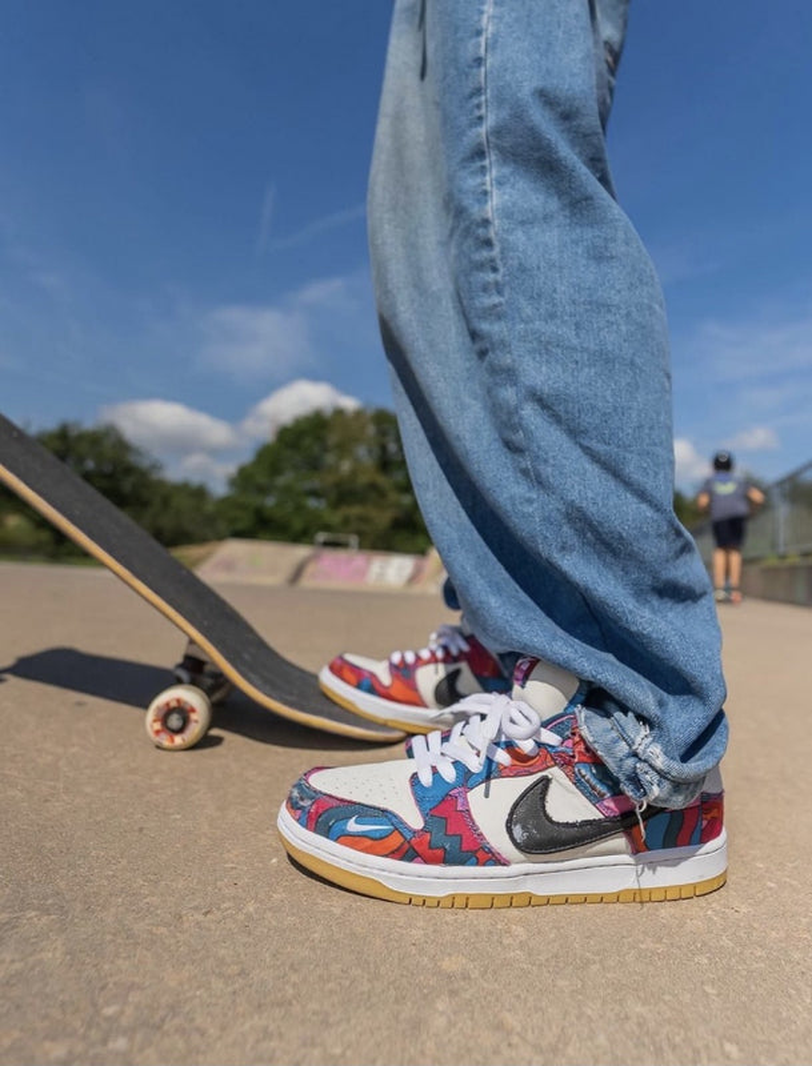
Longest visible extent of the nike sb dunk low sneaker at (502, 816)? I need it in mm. 303 mm
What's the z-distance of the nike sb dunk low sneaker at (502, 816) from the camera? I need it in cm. 67.3 cm
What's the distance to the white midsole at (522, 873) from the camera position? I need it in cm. 66.2 cm
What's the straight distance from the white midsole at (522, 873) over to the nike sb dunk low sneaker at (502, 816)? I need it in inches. 1.5 in
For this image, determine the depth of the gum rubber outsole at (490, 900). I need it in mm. 655 mm
